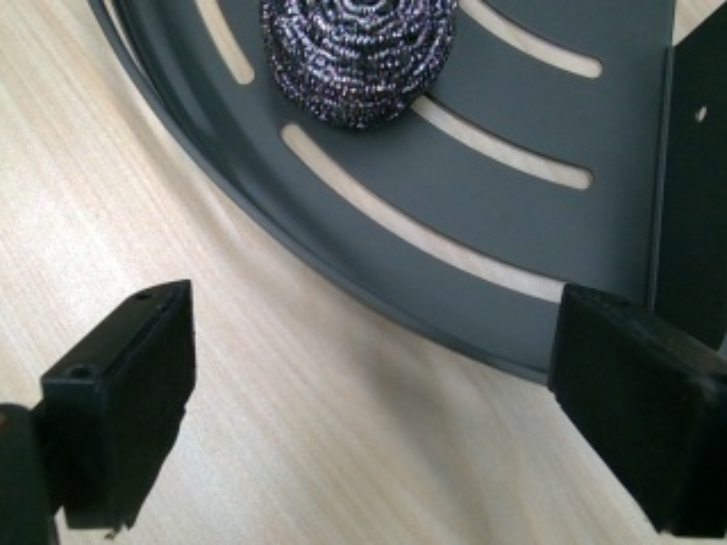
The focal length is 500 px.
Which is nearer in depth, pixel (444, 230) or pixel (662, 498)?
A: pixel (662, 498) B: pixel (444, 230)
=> A
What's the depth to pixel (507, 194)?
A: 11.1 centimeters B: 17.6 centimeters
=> B
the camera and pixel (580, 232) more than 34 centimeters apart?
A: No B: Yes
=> A
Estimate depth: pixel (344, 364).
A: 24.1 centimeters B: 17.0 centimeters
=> B
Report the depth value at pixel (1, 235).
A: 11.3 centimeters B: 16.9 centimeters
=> B
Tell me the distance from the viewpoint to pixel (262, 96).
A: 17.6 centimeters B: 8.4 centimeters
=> A
